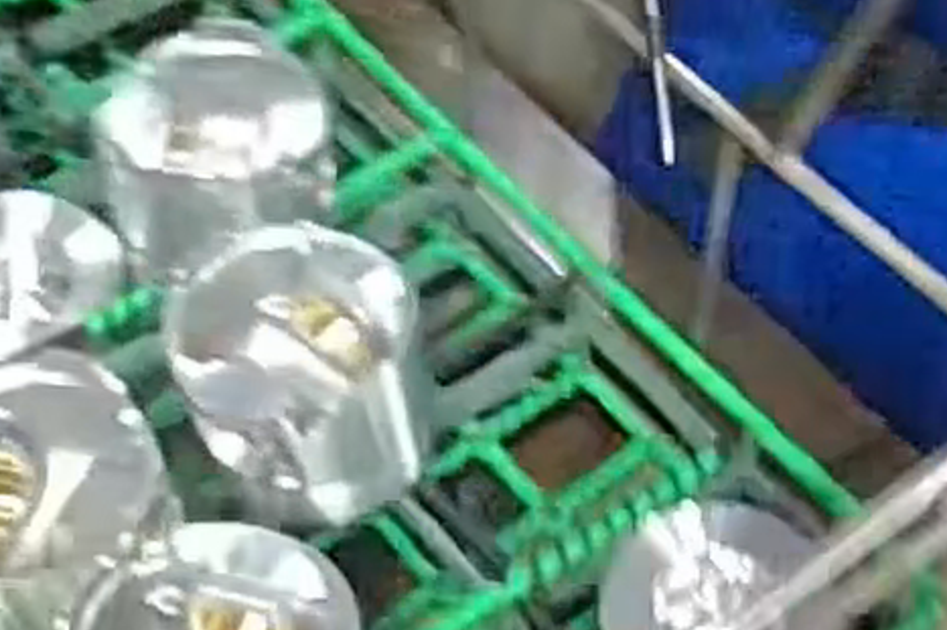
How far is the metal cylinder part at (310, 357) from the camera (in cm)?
71.3
